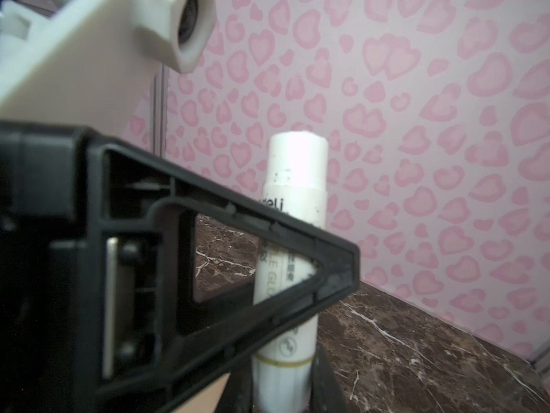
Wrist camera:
[INFO] more distant: the spot at (535, 111) or the spot at (249, 325): the spot at (535, 111)
[INFO] excess range of the spot at (540, 137) relative to the spot at (278, 350): 37.2 cm
[INFO] the spot at (308, 93) camera range: 58.3 cm
[INFO] camera depth of the spot at (362, 135): 56.5 cm
[INFO] depth at the spot at (373, 97): 53.5 cm
[INFO] 3D distance between the spot at (249, 325) and the spot at (362, 135): 58.1 cm
[INFO] Euclidean distance the spot at (278, 350) to the spot at (535, 111): 65.7 cm
